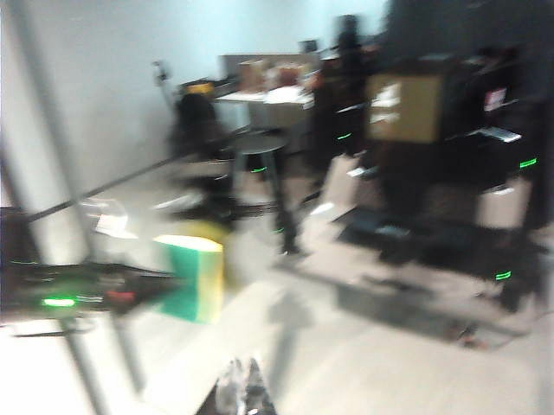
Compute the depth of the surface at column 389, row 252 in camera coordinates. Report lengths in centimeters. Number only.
116.8
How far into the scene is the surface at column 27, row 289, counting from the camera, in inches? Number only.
15.4
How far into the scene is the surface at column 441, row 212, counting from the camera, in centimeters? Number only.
136.5
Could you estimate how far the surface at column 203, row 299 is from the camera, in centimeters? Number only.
49.8
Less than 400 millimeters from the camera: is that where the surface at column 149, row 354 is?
no
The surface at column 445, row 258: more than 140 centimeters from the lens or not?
no
